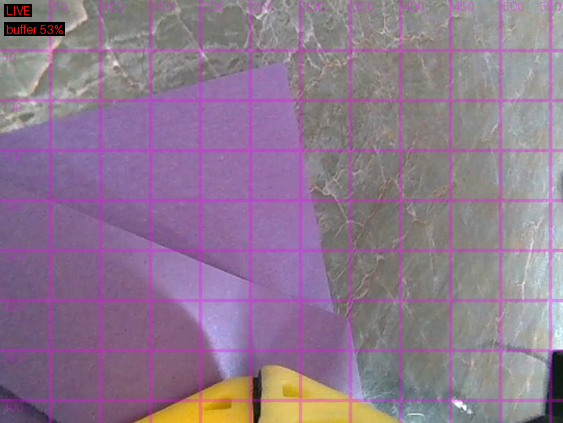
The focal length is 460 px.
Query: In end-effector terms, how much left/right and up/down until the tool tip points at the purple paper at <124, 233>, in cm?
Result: left: 2.3, up: 3.8
